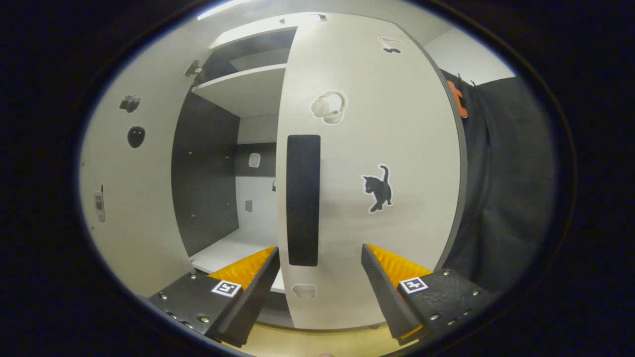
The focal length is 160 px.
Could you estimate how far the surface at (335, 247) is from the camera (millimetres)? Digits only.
170
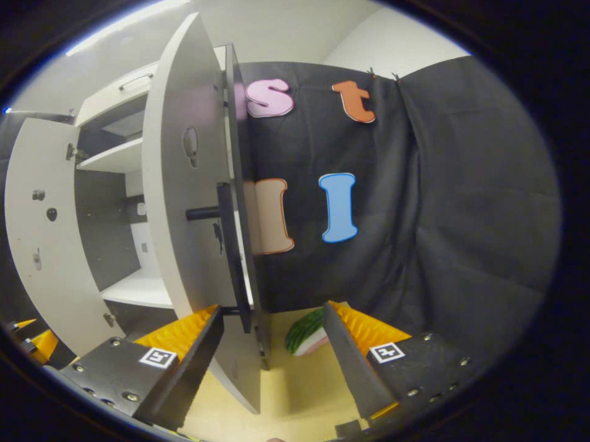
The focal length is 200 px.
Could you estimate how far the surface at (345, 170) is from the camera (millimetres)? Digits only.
694
